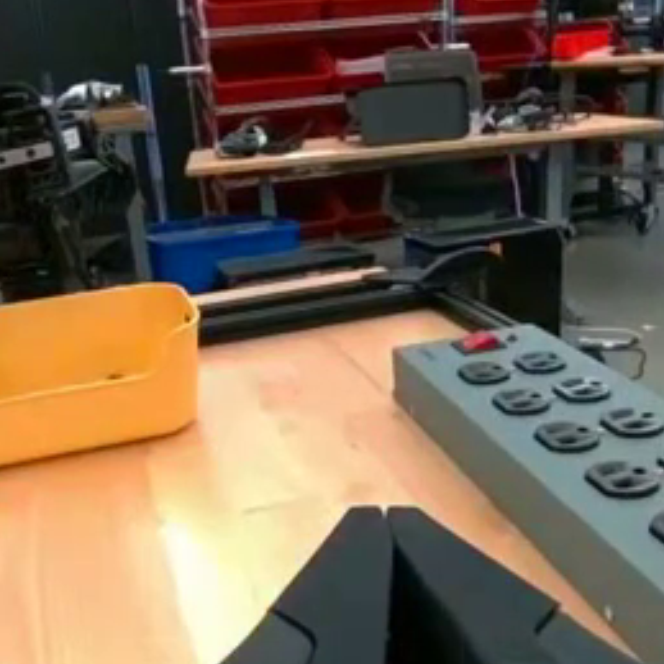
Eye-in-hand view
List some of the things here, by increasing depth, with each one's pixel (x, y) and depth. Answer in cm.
blue plastic bin: [188, 255], 246.9 cm
wooden workbench: [332, 152], 292.4 cm
red plastic bin: [316, 208], 325.2 cm
red plastic bin: [362, 198], 326.8 cm
red plastic bin: [247, 73], 337.6 cm
red plastic bin: [367, 44], 348.3 cm
red plastic bin: [498, 49], 364.1 cm
red plastic bin: [583, 37], 376.5 cm

